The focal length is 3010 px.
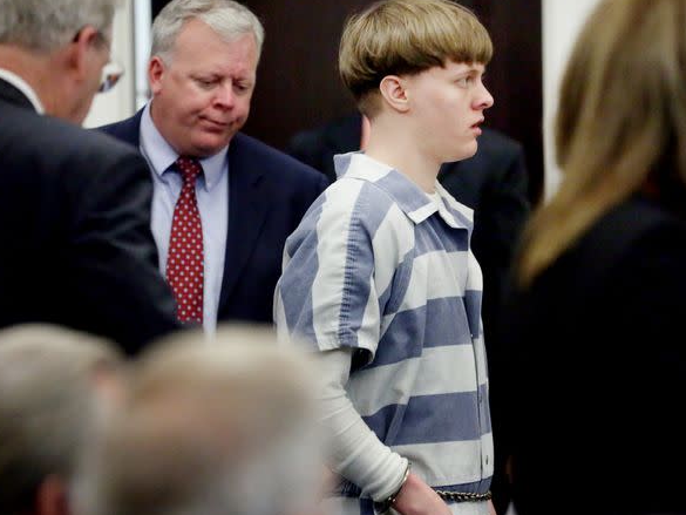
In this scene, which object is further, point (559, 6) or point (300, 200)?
point (559, 6)

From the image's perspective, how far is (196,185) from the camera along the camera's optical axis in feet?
21.7

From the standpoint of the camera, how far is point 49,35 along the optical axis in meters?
4.54

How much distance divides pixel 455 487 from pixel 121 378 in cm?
244

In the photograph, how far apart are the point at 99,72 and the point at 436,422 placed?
0.96 metres

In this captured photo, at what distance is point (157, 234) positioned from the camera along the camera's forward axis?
6.40m

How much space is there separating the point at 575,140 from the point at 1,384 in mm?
941

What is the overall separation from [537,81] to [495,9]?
276mm

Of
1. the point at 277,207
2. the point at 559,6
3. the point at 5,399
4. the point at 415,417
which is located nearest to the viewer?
the point at 5,399

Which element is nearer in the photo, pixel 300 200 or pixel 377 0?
pixel 300 200

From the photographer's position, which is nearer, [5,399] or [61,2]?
[5,399]

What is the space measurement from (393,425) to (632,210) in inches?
79.5

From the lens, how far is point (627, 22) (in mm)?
3366

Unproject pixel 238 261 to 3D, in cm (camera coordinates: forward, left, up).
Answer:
(635, 22, -1)

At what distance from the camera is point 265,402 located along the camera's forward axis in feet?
7.30

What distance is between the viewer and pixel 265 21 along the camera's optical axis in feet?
32.9

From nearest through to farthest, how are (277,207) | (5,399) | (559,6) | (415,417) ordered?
1. (5,399)
2. (415,417)
3. (277,207)
4. (559,6)

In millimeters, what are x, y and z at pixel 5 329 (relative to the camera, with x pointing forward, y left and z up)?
(4335, 487, -103)

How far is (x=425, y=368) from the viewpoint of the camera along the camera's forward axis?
5.24 m

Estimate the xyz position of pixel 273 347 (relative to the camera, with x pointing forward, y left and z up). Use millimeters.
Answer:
(2334, 54, -70)

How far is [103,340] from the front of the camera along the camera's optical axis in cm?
433

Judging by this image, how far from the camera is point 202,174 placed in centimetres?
664

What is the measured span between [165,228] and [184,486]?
432 centimetres
